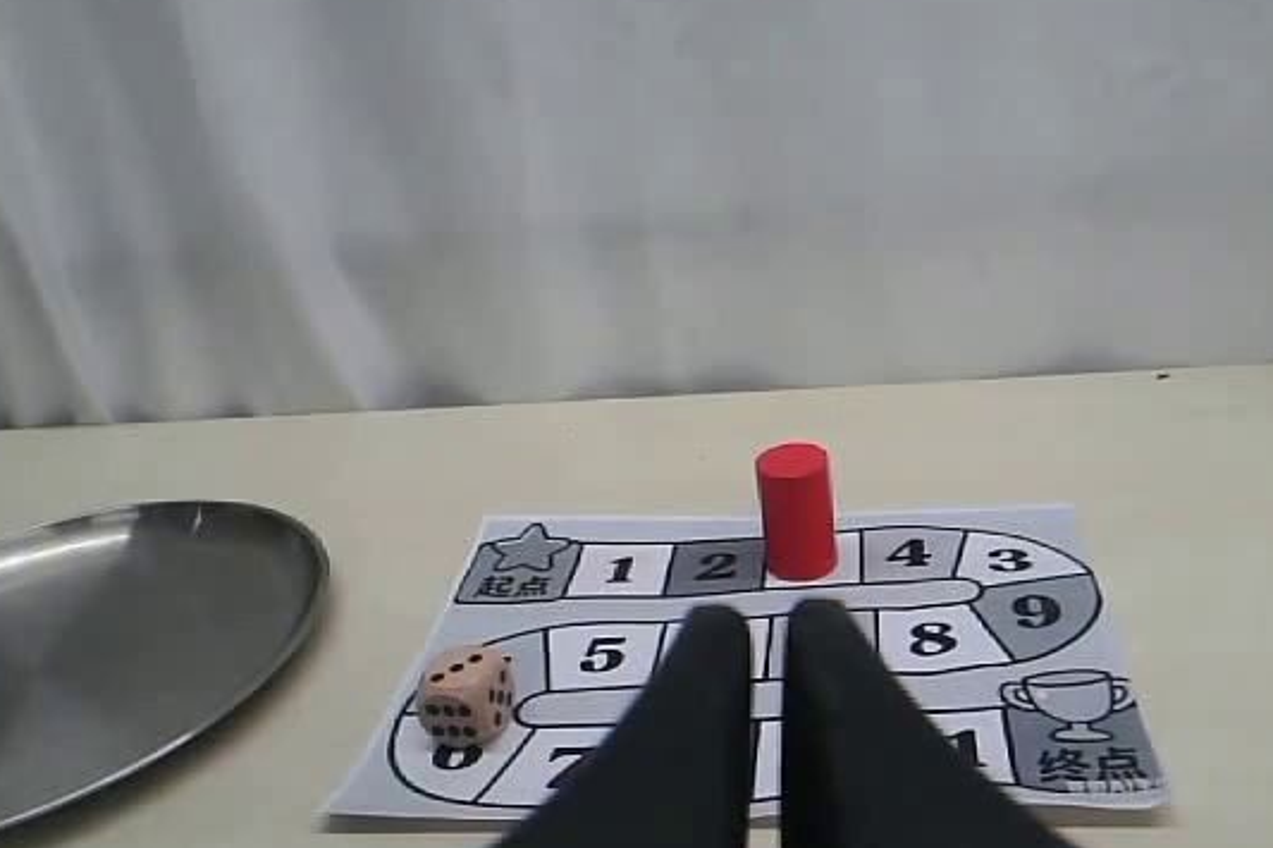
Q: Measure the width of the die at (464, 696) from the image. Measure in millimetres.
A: Roughly 38 millimetres.
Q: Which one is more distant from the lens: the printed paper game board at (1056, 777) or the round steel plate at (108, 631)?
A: The round steel plate.
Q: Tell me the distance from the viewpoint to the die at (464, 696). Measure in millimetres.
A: Roughly 448 millimetres.
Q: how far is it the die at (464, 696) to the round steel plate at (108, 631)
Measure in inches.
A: Roughly 9.0 inches.
